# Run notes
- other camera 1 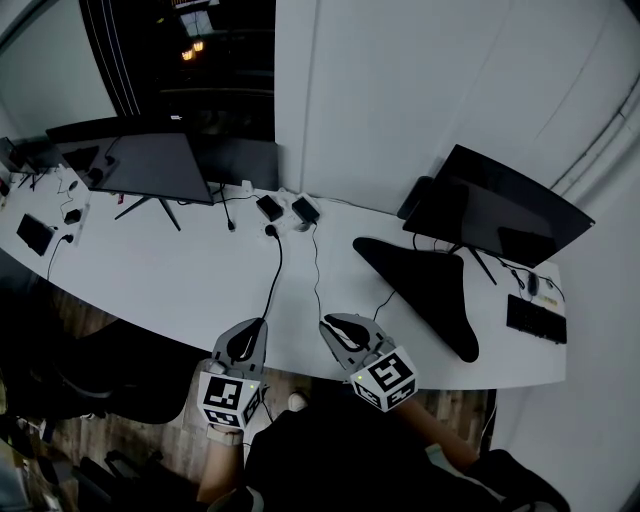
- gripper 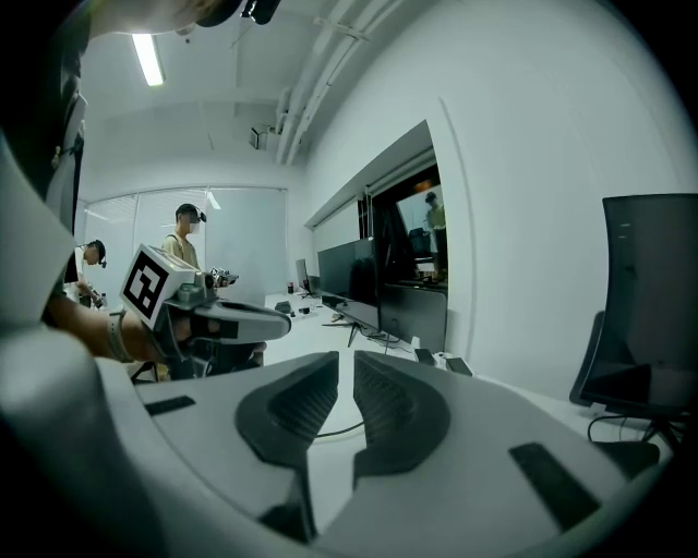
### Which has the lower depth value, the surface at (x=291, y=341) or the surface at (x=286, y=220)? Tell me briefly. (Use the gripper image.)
the surface at (x=291, y=341)

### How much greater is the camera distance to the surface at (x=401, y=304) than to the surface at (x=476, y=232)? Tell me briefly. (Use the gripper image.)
Something like 0.216 m.

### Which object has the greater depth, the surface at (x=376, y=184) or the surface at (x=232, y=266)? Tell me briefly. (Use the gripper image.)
Looks like the surface at (x=232, y=266).

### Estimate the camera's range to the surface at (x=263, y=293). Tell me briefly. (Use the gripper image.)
Approximately 2.239 m.

